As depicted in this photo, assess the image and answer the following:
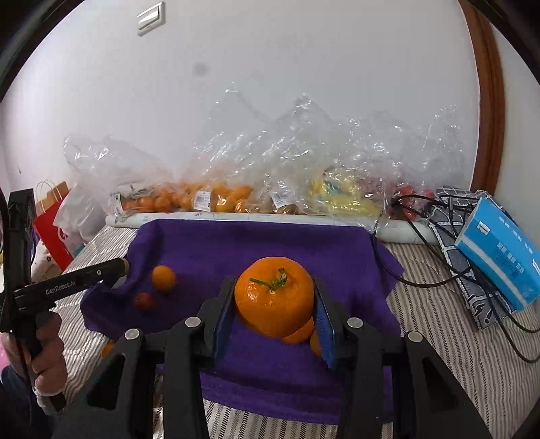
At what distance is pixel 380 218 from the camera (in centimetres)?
24.9

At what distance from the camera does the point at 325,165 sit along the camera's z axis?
1.047 ft

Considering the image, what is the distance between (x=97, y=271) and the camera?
149 millimetres

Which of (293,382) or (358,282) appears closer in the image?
(293,382)

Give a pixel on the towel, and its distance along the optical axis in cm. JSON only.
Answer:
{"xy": [236, 250], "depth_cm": 28.5}

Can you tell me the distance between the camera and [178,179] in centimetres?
44.3

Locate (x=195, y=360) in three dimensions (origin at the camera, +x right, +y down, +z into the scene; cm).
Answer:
(-2.8, 4.7, 6.0)

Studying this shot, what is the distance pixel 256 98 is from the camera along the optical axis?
0.35m

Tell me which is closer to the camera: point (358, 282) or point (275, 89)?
point (358, 282)

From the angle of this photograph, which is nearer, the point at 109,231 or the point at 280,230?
the point at 280,230

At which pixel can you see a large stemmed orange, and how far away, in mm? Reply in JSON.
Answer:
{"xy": [273, 311], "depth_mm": 92}

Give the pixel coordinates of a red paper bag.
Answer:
(54, 230)

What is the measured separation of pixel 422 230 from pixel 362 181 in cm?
11.6

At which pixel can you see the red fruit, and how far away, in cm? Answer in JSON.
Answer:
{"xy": [144, 301], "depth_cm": 19.9}

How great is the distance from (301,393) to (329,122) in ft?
1.28

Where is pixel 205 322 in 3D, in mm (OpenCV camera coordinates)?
(-29, 39, 77)

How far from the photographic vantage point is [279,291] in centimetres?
9.5

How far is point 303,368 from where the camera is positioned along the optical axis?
0.484ft

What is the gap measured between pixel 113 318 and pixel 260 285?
0.24 meters

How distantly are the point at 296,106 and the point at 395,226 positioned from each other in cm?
27.8

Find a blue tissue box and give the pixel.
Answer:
(500, 250)

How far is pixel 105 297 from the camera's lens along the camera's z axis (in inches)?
7.75
